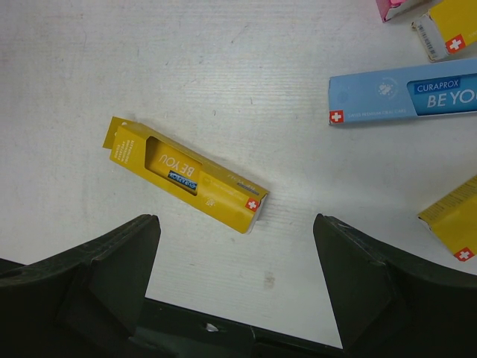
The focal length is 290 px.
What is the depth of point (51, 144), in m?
0.356
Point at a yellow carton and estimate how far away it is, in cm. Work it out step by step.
Location: (187, 176)
Edges: (171, 193), (193, 151)
Size in pixels = √((193 - 171)² + (193 - 151)²) = 47 px
Real size ≈ 4.8 cm
Distance from the camera = focal length · real size / size in pixels = 290 · 4.8 / 47 = 29.6 cm
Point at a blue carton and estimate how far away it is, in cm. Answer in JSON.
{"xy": [407, 101], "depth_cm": 21.4}
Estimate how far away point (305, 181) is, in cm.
27.9
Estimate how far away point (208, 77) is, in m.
0.289
